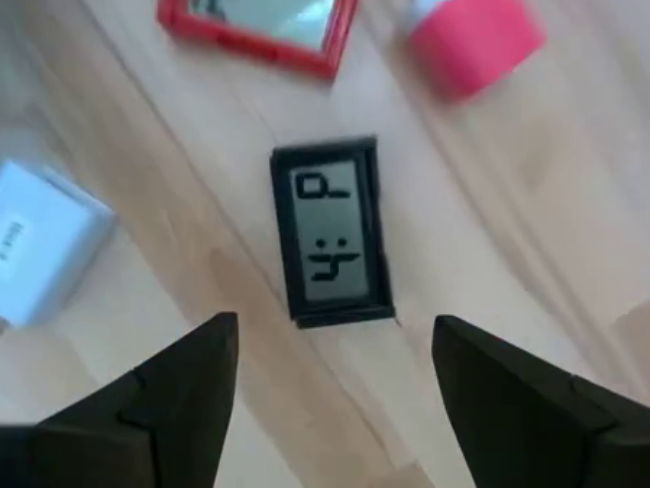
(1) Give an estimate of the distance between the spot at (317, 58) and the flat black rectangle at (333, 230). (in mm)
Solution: 57 mm.
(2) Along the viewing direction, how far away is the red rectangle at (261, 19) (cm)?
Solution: 16 cm.
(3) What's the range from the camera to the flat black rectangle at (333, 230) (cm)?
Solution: 16 cm.
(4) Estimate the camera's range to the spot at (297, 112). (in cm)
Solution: 17 cm.
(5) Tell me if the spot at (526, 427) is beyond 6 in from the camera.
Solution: No.
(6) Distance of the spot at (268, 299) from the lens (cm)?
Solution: 17 cm.
